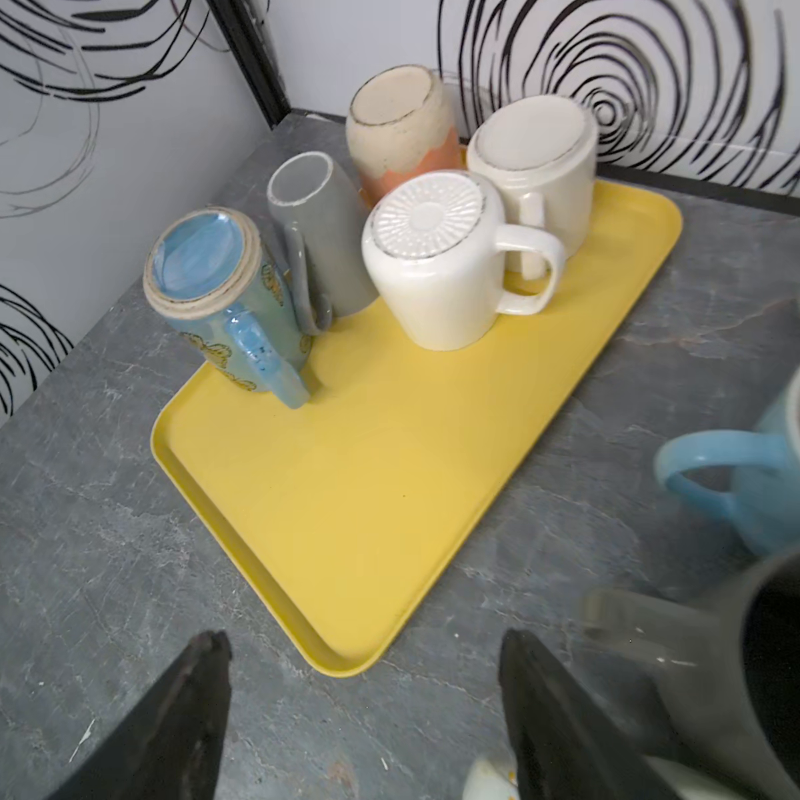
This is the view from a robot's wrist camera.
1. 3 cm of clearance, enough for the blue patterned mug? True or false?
false
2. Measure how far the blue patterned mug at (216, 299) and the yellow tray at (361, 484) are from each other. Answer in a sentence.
distance from the blue patterned mug to the yellow tray is roughly 14.9 cm
